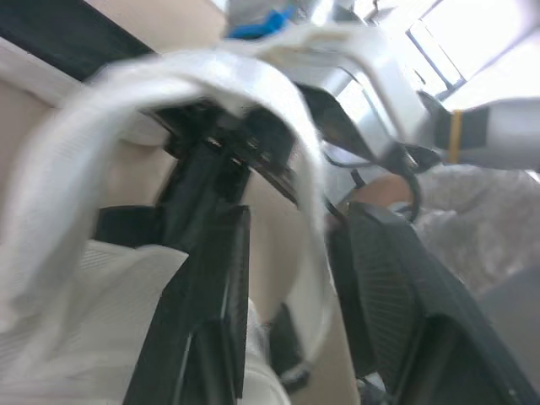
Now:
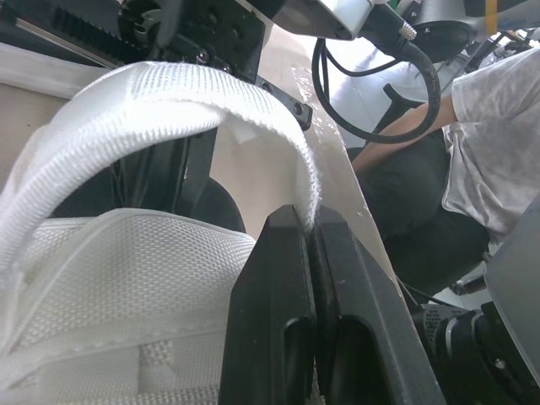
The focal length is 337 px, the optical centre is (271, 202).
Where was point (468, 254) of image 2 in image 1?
hidden
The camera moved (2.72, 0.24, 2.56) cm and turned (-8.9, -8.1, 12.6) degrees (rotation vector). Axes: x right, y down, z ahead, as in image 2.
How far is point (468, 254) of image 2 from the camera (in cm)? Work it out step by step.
Match in image 1: hidden, so can't triangulate
Depth ≈ 82.8 cm
